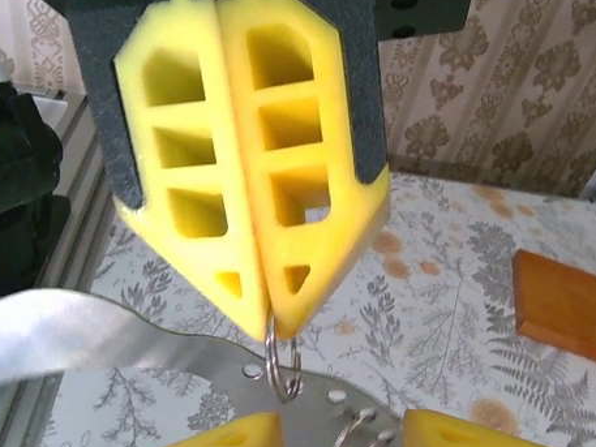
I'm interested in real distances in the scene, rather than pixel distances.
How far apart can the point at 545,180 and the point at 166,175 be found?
2.669 ft

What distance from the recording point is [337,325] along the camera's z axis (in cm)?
43.7

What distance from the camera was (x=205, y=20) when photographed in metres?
0.087

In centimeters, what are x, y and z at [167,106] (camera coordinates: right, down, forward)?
(-2.3, -2.0, 9.1)

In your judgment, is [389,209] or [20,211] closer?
[389,209]

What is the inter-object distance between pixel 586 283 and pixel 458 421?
530 millimetres

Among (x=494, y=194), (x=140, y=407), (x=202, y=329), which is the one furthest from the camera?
(x=494, y=194)

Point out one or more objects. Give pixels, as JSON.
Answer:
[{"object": "small silver split-ring keyring", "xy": [284, 361]}, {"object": "long flat metal utensil", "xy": [112, 336]}]

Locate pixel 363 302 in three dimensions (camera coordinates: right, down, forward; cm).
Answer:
(6.0, 7.3, 46.5)

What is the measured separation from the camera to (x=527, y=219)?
0.640 meters

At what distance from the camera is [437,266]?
526mm

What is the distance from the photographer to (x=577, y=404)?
415 millimetres

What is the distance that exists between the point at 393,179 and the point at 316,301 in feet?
1.870

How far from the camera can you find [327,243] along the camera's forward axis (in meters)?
0.092

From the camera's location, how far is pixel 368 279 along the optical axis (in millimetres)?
491

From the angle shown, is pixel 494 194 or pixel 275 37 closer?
pixel 275 37

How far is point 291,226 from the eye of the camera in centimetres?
10.0

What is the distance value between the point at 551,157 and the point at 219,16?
2.583 ft
